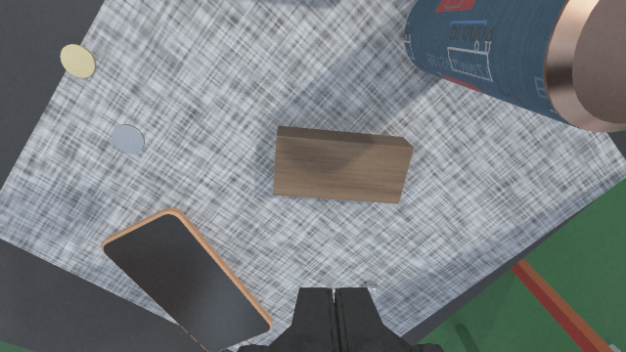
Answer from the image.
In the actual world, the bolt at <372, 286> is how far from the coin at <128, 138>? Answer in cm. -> Approximately 23.4 cm.
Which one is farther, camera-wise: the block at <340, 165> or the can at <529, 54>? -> The block.
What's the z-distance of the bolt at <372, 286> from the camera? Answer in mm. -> Approximately 284 mm.
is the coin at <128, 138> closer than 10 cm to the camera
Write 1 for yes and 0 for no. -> 0
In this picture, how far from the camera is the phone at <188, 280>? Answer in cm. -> Approximately 27.2 cm.
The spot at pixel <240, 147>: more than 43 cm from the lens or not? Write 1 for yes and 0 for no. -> 0
